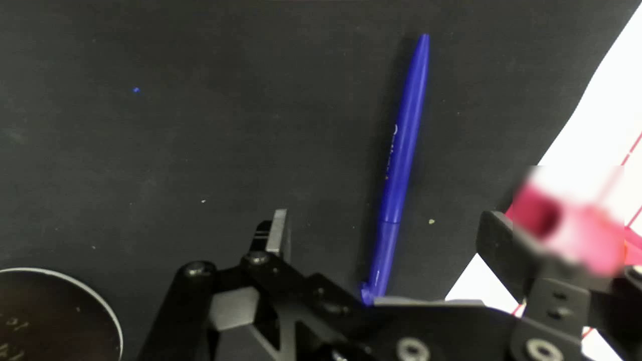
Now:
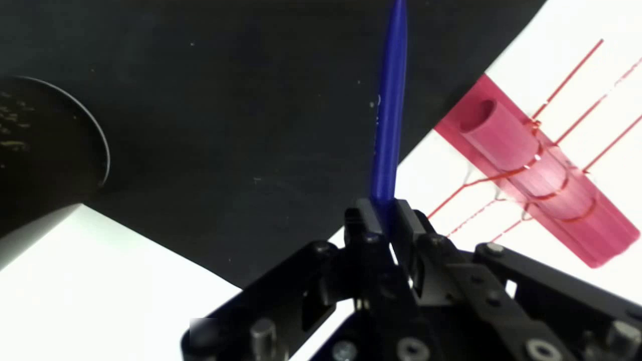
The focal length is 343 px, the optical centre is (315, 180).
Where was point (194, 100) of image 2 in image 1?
[212, 258]
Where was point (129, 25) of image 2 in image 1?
[131, 195]
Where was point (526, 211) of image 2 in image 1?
hidden
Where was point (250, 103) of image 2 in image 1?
hidden
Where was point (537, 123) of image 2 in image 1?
[602, 210]
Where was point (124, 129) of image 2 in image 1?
[135, 302]
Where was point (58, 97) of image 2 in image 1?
[57, 285]
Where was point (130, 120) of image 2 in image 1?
[141, 291]
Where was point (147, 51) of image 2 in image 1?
[153, 217]
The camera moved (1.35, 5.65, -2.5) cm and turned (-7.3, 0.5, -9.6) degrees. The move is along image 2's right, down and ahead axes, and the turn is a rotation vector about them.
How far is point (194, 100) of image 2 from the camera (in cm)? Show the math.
Same point in image 1: (212, 258)
Lens distortion: small
With the camera's turn undone = (212, 258) rotated by (7.3, -0.5, 9.6) degrees = (203, 195)
Shift in y = 195 - 100 = 95 px
Pixels from centre = 195 - 180 = 15 px
Depth = (focal length * move down - pixels from centre * move ahead) / shift = (343 * 5.65 - 15 * (-2.5)) / 95 = (1937.95 - (-37.5)) / 95 = 1975.45 / 95 = 20.8 cm
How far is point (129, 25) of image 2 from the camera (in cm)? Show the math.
Same point in image 1: (131, 195)
Lens distortion: small
With the camera's turn undone = (131, 195) rotated by (7.3, -0.5, 9.6) degrees = (129, 120)
Shift in y = 120 - 25 = 95 px
Pixels from centre = 120 - 180 = -60 px
Depth = (focal length * move down - pixels from centre * move ahead) / shift = (343 * 5.65 - (-60) * (-2.5)) / 95 = (1937.95 - 150) / 95 = 1787.95 / 95 = 18.8 cm
